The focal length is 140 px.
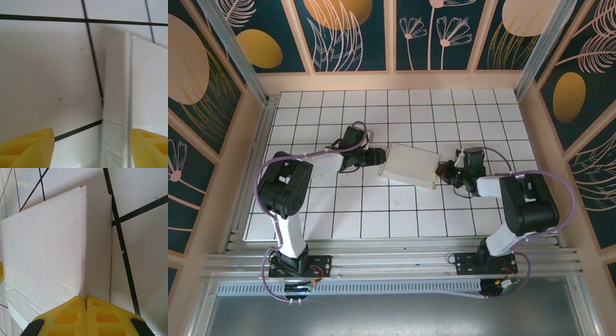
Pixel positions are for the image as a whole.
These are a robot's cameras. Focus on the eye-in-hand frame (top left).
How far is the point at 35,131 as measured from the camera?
4.23 inches

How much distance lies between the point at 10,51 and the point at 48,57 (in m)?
0.028

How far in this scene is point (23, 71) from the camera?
0.107 m

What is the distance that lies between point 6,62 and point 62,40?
0.159 feet

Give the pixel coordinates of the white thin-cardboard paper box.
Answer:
(164, 88)

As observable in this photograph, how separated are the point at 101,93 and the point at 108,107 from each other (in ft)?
0.059

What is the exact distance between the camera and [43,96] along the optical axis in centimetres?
11.2

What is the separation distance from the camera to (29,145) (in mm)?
70

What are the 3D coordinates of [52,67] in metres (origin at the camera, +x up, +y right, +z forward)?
(0.014, -0.026, 0.117)

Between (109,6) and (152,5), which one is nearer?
(109,6)

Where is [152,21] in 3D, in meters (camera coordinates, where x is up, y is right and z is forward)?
(0.086, 0.094, 0.185)

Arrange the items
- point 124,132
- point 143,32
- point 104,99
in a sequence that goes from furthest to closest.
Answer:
1. point 143,32
2. point 104,99
3. point 124,132

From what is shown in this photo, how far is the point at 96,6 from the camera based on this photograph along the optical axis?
0.144 m

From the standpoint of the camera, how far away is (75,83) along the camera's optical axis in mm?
126

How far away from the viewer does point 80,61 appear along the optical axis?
0.130m

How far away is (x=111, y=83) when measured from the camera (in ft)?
0.414

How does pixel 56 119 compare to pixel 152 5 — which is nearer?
pixel 56 119

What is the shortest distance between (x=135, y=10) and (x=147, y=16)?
0.077ft
